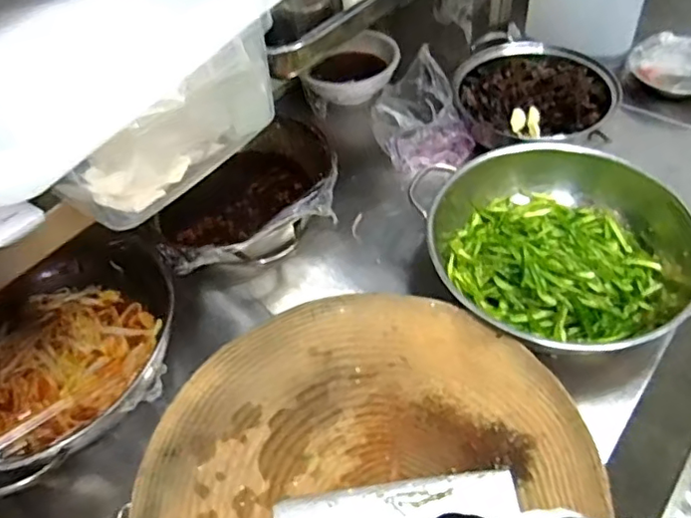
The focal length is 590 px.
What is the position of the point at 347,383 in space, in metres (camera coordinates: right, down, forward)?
(0.003, 0.140, 0.662)

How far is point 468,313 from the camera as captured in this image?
69.7 cm

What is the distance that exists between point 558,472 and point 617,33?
0.840 meters

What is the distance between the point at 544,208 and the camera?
2.803 feet

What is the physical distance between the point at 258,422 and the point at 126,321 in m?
0.294

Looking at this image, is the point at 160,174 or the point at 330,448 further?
the point at 330,448

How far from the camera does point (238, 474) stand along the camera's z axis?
0.609 m

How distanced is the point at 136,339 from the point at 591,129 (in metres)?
0.782

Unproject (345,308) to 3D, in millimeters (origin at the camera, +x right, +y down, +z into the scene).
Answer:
(1, 61, 721)

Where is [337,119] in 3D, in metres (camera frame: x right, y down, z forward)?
(-0.016, -0.268, 1.122)

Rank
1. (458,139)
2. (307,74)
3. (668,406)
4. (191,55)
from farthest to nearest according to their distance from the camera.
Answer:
(668,406) > (307,74) > (458,139) > (191,55)

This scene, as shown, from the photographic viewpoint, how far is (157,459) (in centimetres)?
62.1

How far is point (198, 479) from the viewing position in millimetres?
606

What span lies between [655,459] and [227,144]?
4.553ft

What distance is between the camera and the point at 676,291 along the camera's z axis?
0.772m

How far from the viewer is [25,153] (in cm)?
41.8

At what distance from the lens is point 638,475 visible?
1420mm

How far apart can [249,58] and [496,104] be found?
0.614m

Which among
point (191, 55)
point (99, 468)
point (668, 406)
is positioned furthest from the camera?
point (668, 406)

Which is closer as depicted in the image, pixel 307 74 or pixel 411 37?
pixel 307 74

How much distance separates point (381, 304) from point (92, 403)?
1.268ft

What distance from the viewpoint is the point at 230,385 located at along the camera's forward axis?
0.669 metres

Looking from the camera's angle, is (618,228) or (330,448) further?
(618,228)
